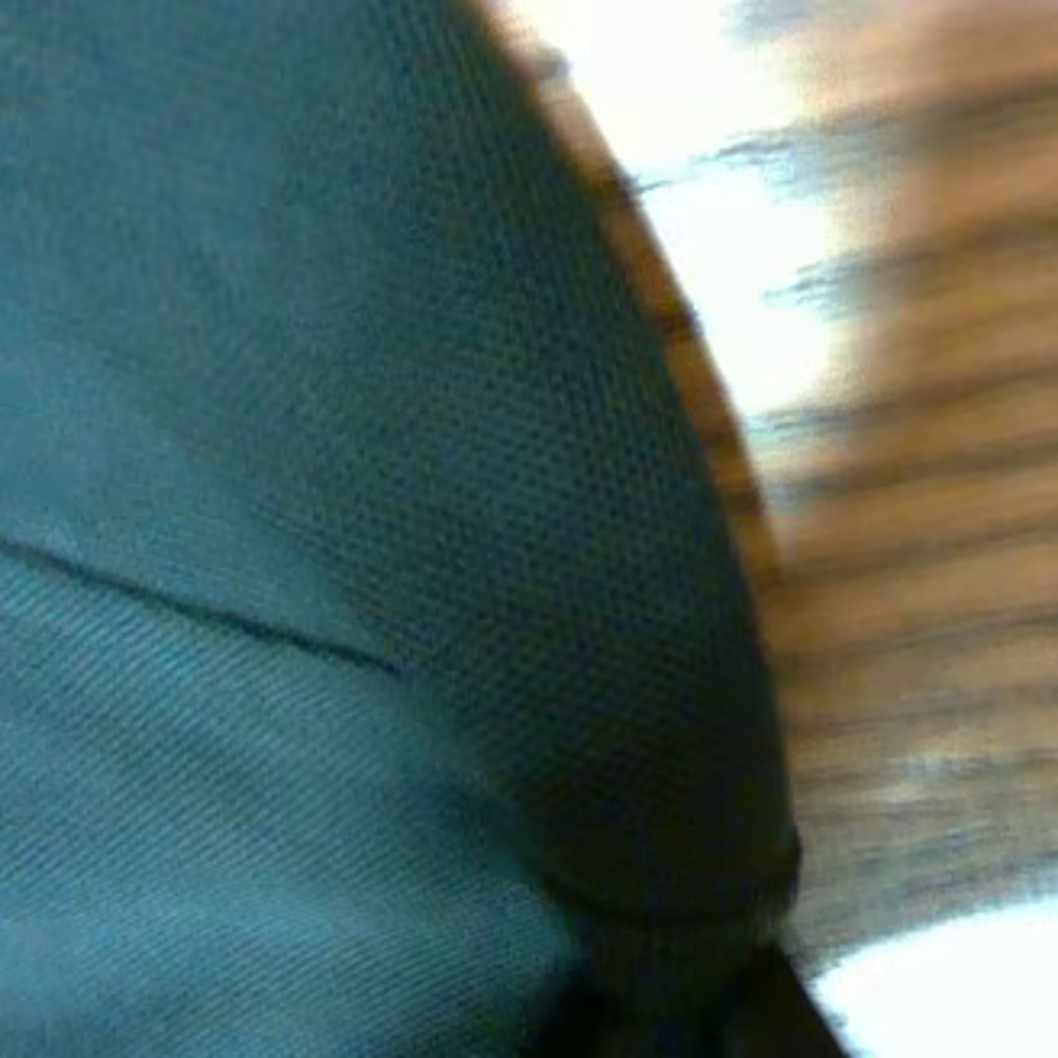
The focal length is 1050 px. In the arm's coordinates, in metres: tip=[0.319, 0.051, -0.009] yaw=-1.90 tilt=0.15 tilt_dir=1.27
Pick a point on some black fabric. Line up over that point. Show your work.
Black fabric: pixel (224, 740)
Where the gripper would land: (687, 936)
Offset right in the image: about -0.043 m
Offset up in the image: about 0.017 m
Image right, in the arm's axes = (cos(yaw), sin(yaw)) = (cos(-1.90), sin(-1.90)) = (-0.323, -0.946)
Image up, in the arm's axes = (-sin(yaw), cos(yaw)) = (0.946, -0.323)
Move = offset right * image right + offset up * image up = -0.043 * (-0.323, -0.946) + 0.017 * (0.946, -0.323) = (0.030, 0.035) m
Target = tip + move = (0.319, 0.051) + (0.030, 0.035) = (0.349, 0.086) m
Distance to move = sqrt(0.030^2 + 0.035^2) = 0.046 m
Lined up before the move (within 0.02 m)? 0.046 >= 0.02, so no
